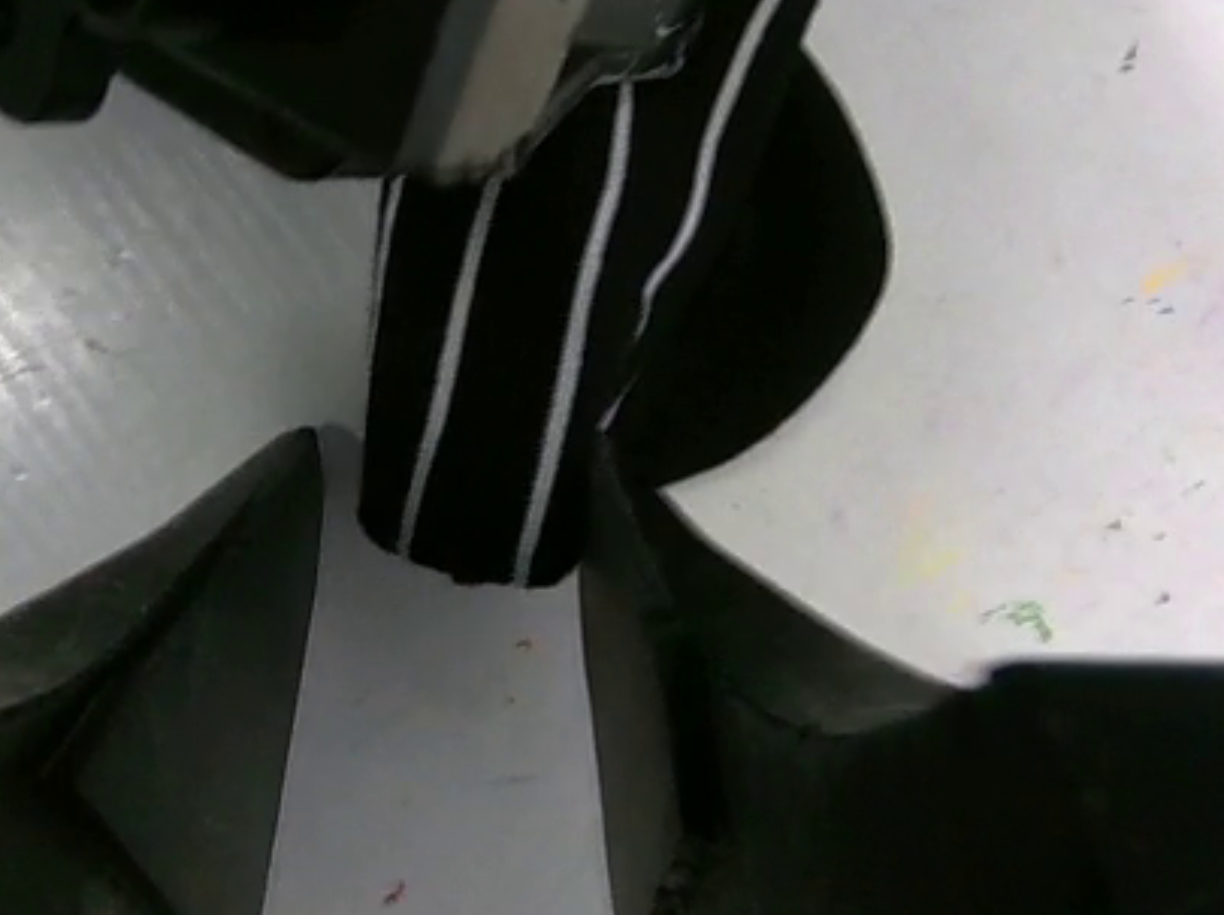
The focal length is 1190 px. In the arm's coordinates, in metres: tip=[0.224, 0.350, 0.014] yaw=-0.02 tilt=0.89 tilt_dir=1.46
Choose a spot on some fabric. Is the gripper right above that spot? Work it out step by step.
Fabric: at (533, 291)
Where the gripper would land: (445, 463)
Error right in the image ~ 0.010 m
Error up in the image ~ 0.021 m
Image right, in the arm's axes = (cos(yaw), sin(yaw)) = (cos(-0.02), sin(-0.02)) = (1.000, -0.020)
Image up, in the arm's axes = (-sin(yaw), cos(yaw)) = (0.020, 1.000)
Move = error right * image right + error up * image up = 0.010 * (1.000, -0.020) + 0.021 * (0.020, 1.000) = (0.010, 0.021) m
New position = tip + move = (0.224, 0.350) + (0.010, 0.021) = (0.234, 0.371) m
Length of the move = sqrt(0.010**2 + 0.021**2) = 0.023 m
Lined up (within 0.02 m)? 0.023 >= 0.02, so no
